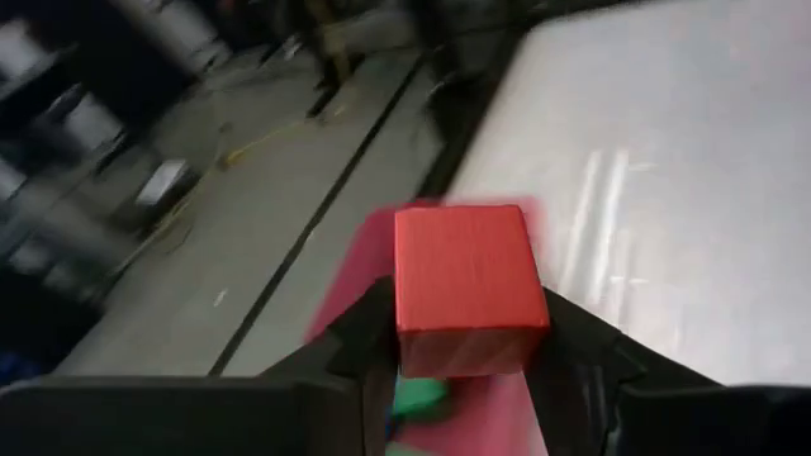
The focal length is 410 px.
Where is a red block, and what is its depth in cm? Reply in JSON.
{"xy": [472, 304], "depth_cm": 8.0}
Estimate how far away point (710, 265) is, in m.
0.244
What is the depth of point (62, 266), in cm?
238.9
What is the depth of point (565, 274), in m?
0.281
